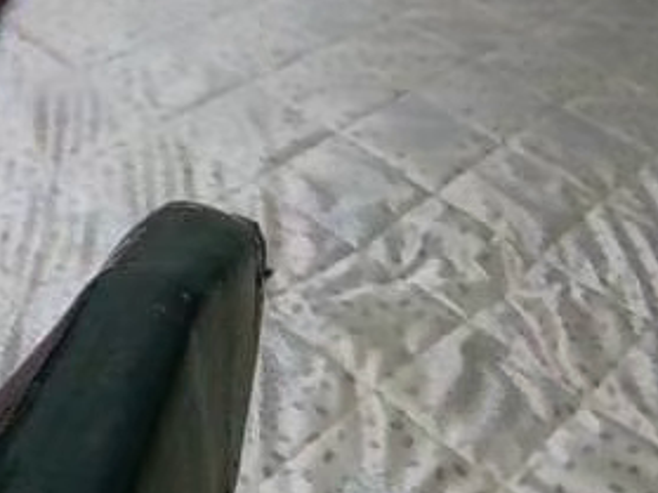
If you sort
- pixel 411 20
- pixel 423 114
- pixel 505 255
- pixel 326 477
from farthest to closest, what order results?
pixel 411 20 > pixel 423 114 > pixel 505 255 > pixel 326 477

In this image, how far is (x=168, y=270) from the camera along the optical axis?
82mm

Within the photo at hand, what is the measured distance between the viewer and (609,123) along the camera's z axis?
0.811 m

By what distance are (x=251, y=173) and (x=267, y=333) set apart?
0.152m

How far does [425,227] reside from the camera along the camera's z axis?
68.0 cm

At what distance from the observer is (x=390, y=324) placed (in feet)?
1.994

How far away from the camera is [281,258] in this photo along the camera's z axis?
2.097ft

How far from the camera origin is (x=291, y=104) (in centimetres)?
76.6

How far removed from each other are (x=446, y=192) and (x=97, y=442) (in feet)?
2.162

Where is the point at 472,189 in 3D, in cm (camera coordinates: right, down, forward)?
(10.9, -4.3, 71.9)

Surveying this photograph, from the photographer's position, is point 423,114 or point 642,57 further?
point 642,57

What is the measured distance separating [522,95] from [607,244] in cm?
18.7

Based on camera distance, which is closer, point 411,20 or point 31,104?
point 31,104

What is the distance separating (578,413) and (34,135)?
1.374ft

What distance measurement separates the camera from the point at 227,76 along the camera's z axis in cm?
78.2

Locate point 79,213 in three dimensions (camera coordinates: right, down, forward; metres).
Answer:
(-0.162, -0.023, 0.646)

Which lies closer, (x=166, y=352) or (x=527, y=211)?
(x=166, y=352)

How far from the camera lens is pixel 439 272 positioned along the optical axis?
0.650 metres

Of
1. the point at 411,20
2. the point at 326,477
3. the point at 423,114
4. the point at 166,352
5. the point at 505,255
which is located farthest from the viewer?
the point at 411,20

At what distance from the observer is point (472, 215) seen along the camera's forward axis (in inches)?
27.41

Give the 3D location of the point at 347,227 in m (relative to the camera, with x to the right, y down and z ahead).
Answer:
(0.014, -0.014, 0.669)

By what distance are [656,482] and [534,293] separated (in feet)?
0.499

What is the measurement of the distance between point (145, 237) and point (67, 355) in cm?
2.1
